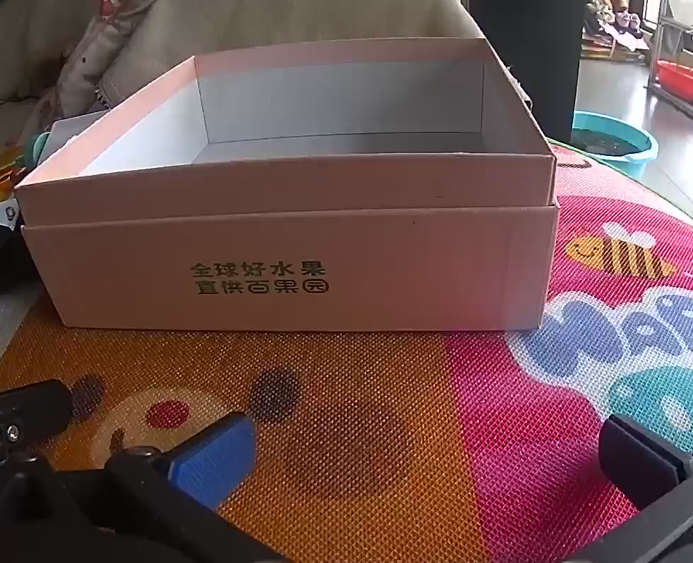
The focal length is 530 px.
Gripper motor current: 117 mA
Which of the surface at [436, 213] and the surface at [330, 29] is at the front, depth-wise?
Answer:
It's the surface at [436, 213].
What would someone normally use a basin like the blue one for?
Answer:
It is normally used for holding water, for example to wash things in.
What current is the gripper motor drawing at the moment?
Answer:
The gripper motor is drawing 117 mA.
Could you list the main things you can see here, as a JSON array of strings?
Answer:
["pink cardboard box", "colourful mat with cartoon pictures", "blue basin", "red basin", "black and blue gripper fingers"]
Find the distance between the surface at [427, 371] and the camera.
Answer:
I'd say 17.3 centimeters.
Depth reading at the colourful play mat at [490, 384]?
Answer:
Roughly 16.5 centimeters from the viewpoint.
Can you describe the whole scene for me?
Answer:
An open pink box with Chinese writing on its front sits on a bright mat printed with cartoon pictures, including a smiling bee. The dark gripper fingers reach in from the bottom of the view. Behind the box are some draped fabric and a hard floor with a blue basin on it.
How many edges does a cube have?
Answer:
Twelve edges
